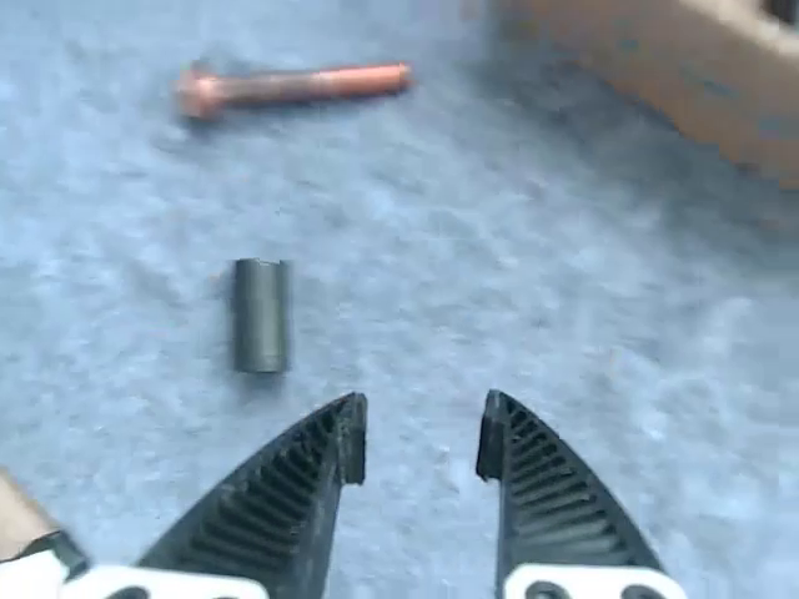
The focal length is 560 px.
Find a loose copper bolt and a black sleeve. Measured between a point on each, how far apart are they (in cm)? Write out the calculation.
Loose copper bolt: pixel (294, 85), depth ≈ 18.0 cm
Black sleeve: pixel (260, 316), depth ≈ 16.8 cm
Gap across the image ≈ 7.4 cm
Depth gap = 18.0 − 16.8 = 1.2 cm
Straight-line distance = √(gap across the image² + depth gap²) = √(7.4² + 1.2²) = 7.5 cm
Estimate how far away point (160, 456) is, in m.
0.179
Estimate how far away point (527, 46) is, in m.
0.185
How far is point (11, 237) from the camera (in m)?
0.189
